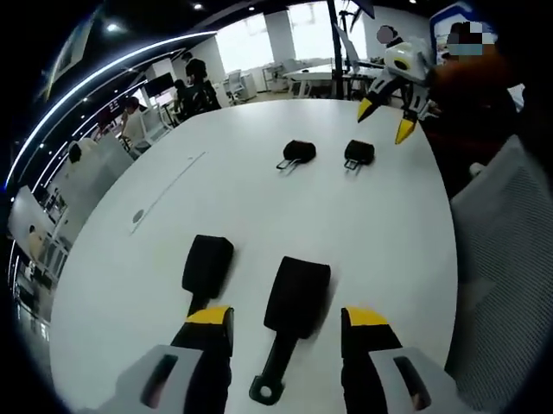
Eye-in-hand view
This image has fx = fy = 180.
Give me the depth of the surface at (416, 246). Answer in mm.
185 mm
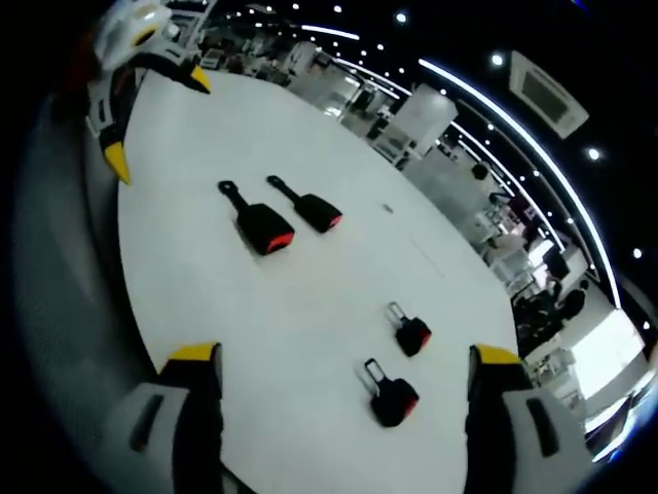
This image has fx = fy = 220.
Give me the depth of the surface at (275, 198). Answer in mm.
353 mm
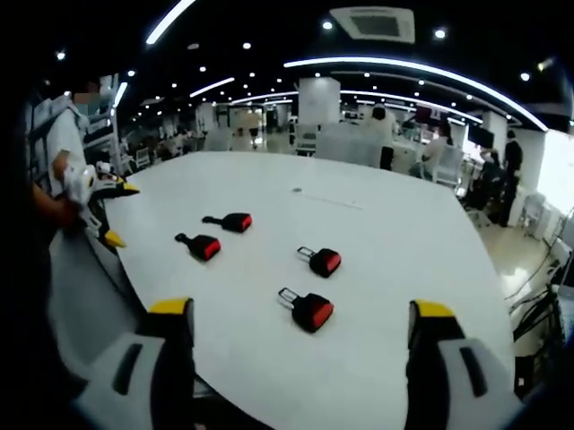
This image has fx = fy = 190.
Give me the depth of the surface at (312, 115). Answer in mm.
5020 mm
